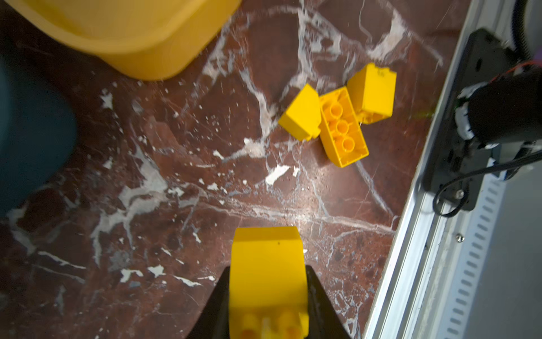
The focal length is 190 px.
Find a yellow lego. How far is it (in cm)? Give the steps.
Location: (371, 85)
Opposite edges: (366, 65), (383, 118)
Apparent span = √((383 − 366)² + (118 − 65)²) = 56 px
Real span ≈ 4.9 cm
Distance from the camera = focal length × real span / apparent span = 190 × 4.9 / 56 = 16.6 cm
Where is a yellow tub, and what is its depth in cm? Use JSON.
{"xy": [147, 37], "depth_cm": 10.6}
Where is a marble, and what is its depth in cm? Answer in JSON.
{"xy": [115, 249], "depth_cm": 16.0}
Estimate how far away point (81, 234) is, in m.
0.155
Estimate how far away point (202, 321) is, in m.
0.059
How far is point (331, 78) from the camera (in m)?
0.200
